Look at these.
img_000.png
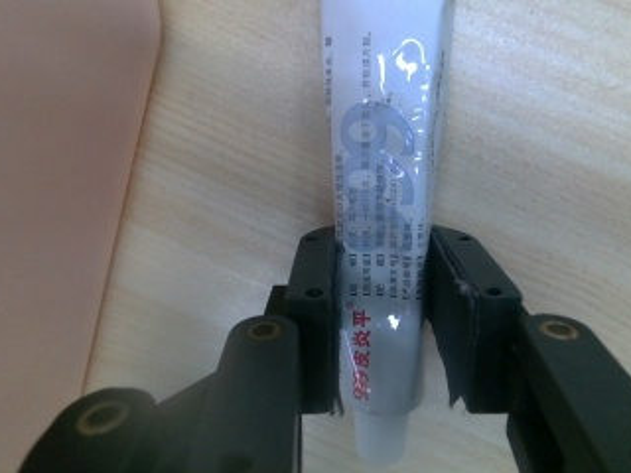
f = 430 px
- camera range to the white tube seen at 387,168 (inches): 3
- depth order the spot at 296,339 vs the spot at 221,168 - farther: spot at 221,168
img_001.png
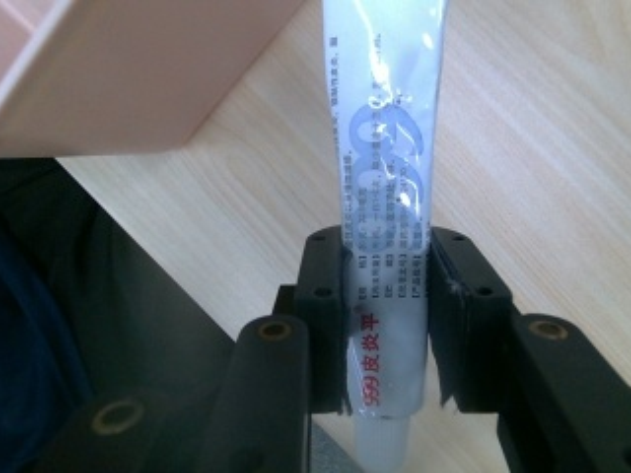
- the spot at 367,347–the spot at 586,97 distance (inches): 7
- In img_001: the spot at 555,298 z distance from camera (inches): 9
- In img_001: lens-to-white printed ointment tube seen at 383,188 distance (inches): 3
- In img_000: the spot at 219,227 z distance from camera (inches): 5
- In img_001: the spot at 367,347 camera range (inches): 4
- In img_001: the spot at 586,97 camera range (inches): 8
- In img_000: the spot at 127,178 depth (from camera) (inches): 5
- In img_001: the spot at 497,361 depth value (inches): 3
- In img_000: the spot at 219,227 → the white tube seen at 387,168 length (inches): 2
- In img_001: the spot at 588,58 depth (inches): 8
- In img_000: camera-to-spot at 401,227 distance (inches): 3
